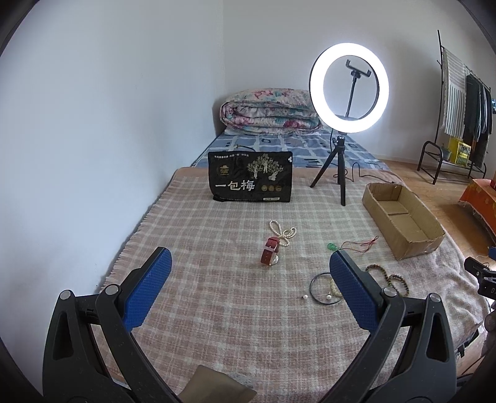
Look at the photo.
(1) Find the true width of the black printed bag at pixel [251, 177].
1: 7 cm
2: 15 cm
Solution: 2
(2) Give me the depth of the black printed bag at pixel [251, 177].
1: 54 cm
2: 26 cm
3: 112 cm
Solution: 1
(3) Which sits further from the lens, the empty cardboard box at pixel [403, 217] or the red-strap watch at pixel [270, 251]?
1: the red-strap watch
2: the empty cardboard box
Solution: 2
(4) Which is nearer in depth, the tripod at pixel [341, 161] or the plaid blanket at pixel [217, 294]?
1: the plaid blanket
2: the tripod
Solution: 1
